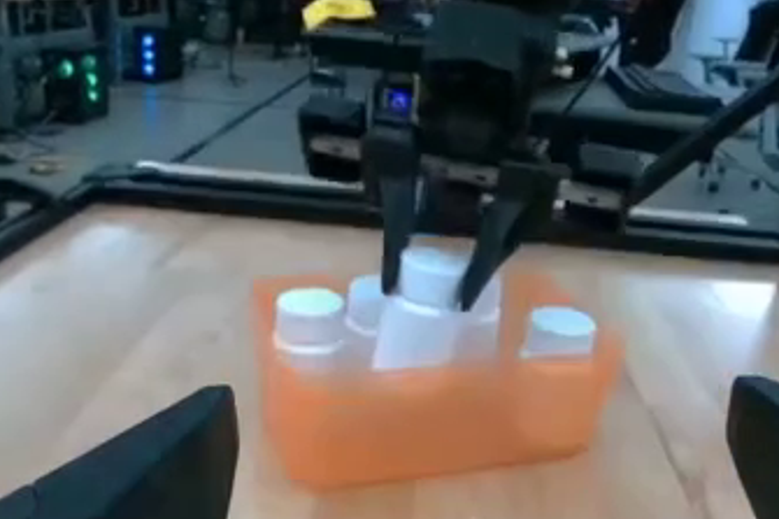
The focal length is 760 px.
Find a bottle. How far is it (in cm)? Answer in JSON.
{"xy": [312, 308], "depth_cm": 39.2}
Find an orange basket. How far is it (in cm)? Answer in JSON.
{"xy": [368, 427], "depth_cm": 35.9}
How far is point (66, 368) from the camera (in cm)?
45.7
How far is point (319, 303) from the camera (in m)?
0.40
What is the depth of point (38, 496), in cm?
7.2
